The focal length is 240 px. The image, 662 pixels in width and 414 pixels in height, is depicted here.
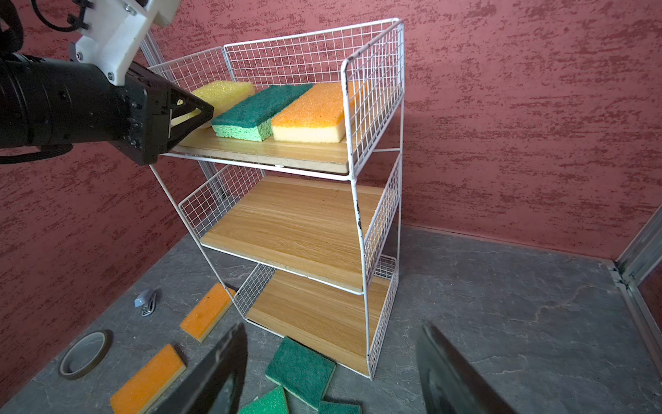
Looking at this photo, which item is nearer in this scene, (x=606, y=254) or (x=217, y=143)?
(x=217, y=143)

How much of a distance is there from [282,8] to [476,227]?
2.169 feet

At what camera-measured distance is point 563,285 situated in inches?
20.28

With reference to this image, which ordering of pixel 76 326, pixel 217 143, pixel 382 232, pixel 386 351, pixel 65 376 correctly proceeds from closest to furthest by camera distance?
pixel 217 143 → pixel 382 232 → pixel 386 351 → pixel 65 376 → pixel 76 326

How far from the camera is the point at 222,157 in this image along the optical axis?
0.249 meters

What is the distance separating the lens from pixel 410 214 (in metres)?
0.689

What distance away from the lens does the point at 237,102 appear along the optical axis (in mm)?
329

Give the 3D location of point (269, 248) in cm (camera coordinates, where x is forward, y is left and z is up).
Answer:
(36.9, 9.2, -5.7)

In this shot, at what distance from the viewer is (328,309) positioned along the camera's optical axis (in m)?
0.543

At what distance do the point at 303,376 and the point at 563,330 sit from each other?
47.8 centimetres

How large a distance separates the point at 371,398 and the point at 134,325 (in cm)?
58.0

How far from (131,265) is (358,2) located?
2.948ft

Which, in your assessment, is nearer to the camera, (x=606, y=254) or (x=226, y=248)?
(x=226, y=248)

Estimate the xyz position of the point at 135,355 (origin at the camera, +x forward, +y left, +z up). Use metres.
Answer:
(0.548, 0.434, -0.307)

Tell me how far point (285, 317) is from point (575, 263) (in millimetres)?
639

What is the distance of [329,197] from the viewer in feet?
1.432

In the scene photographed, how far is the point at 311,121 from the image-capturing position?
0.219 metres

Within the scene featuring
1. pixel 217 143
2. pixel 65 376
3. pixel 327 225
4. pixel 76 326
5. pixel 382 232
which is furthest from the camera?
pixel 76 326

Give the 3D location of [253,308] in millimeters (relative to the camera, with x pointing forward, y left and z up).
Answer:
(569, 179, -216)

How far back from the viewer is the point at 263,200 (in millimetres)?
465

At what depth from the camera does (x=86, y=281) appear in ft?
2.158

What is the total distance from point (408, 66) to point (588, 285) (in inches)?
21.61
